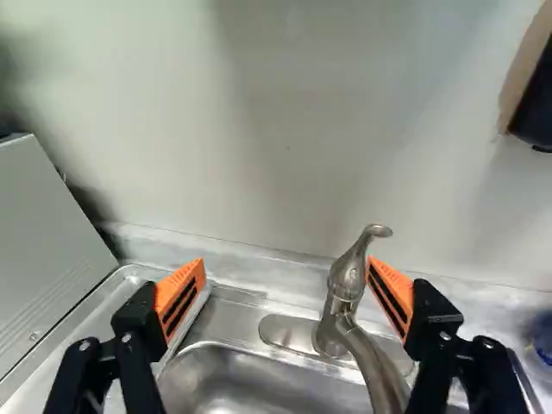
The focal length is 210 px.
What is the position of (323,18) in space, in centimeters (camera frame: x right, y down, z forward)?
(4.0, -19.9, 20.3)

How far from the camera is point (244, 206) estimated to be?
0.37m

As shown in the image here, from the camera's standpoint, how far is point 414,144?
0.822 ft

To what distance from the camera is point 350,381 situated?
322 mm

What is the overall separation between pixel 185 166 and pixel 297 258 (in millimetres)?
257

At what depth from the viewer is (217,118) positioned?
0.29 m

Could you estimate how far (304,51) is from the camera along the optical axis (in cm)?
22.2

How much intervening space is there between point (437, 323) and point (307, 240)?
27.4 centimetres

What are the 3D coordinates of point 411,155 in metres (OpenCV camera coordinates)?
(0.162, -0.076, 0.258)

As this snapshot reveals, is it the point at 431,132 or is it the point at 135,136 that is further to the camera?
the point at 135,136

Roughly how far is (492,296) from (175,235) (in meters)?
0.60

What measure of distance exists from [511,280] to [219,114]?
20.79 inches

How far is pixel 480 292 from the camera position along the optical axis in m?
0.34

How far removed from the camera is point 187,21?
22.9cm

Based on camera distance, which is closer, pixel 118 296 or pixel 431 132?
pixel 431 132

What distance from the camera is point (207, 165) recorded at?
0.34 metres

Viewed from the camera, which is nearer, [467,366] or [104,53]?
[467,366]

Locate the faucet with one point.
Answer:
(349, 294)
